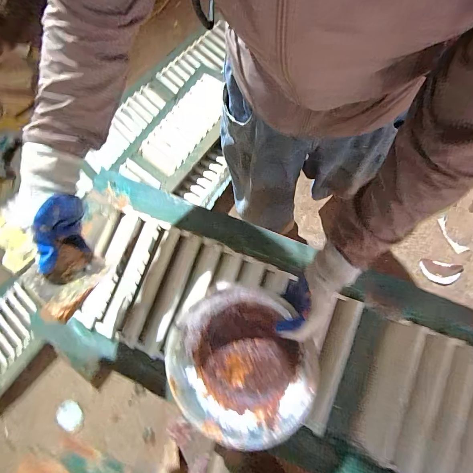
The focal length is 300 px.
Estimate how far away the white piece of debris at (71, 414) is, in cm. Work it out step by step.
Opposite edges: (69, 399), (69, 432)
Physical size ≈ 12.7 cm
Apparent size = 432 - 399 = 33 px
Depth = focal length * physical size / apparent size = 300 * 12.7 / 33 = 115.5 cm
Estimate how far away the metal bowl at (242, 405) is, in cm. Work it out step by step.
Opposite edges: (239, 284), (239, 450)
Physical size ≈ 24.9 cm
Apparent size = 450 - 284 = 166 px
Depth = focal length * physical size / apparent size = 300 * 24.9 / 166 = 45.0 cm
